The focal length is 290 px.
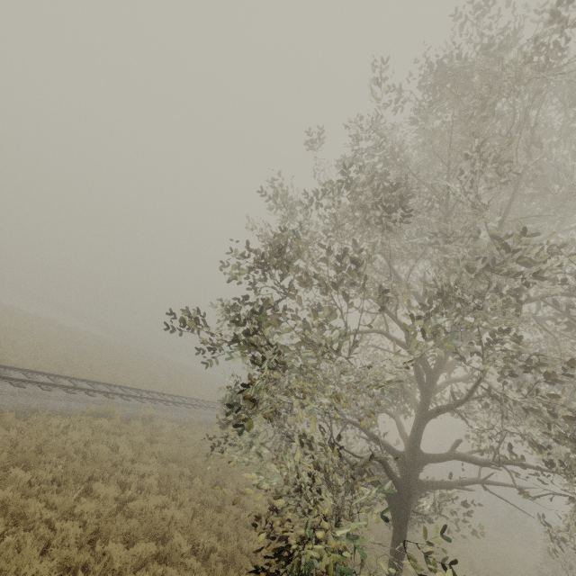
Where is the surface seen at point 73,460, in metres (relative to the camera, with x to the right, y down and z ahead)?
(-6.99, 5.61, 9.38)

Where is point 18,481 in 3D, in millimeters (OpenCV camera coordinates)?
(-6661, 4771, 7117)

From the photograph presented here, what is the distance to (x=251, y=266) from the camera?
679 centimetres

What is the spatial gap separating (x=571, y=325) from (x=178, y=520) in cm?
1156

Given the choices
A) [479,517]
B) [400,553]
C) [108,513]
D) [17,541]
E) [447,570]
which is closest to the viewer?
[447,570]

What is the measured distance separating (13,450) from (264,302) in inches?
345

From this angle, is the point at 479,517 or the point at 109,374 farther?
the point at 479,517

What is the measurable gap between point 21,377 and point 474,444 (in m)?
17.6

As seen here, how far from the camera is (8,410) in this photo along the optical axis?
10039mm

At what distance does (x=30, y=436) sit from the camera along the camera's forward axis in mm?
8914

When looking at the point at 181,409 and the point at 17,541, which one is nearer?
the point at 17,541

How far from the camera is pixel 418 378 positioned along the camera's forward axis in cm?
930

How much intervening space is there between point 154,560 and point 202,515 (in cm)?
208

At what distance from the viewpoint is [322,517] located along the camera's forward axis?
5.16 metres

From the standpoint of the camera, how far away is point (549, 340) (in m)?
8.63

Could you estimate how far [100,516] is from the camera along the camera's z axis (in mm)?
7340

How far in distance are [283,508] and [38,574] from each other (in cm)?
429

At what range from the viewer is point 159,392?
20.5 meters

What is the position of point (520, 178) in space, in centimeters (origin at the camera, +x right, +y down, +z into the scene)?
(630, -296, 780)

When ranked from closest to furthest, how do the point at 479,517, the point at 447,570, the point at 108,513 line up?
the point at 447,570
the point at 108,513
the point at 479,517

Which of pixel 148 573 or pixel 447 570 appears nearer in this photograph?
pixel 447 570

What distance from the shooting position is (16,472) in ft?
23.6
